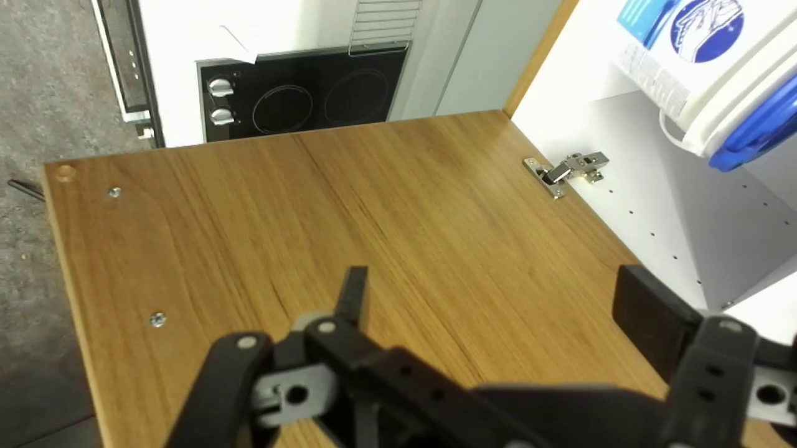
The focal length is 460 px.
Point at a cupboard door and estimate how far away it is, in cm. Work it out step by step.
Pixel: (373, 212)
Edges: (71, 304), (627, 249)
Apparent size = √((627 − 71)² + (304 − 249)²) = 559 px
Physical size ≈ 47.3 cm
Depth = focal length × physical size / apparent size = 460 × 47.3 / 559 = 38.9 cm
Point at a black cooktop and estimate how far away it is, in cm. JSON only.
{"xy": [299, 93], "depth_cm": 111.0}
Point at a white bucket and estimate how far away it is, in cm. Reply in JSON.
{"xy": [697, 69], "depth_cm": 41.4}
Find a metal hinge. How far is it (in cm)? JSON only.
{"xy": [551, 174], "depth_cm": 50.6}
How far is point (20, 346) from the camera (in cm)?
176.8
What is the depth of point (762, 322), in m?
0.42
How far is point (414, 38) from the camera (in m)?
1.17
